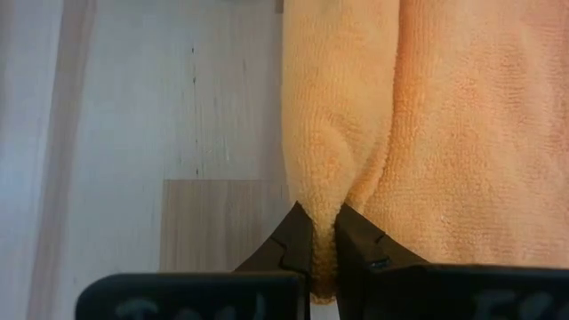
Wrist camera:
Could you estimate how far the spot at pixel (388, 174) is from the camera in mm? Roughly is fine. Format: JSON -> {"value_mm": 124}
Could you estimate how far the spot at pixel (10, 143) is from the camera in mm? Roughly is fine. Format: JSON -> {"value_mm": 113}
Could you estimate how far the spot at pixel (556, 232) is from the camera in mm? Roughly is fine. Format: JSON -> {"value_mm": 133}
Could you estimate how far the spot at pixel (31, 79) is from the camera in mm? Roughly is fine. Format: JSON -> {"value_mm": 119}
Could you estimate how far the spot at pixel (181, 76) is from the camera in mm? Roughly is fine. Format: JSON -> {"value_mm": 126}
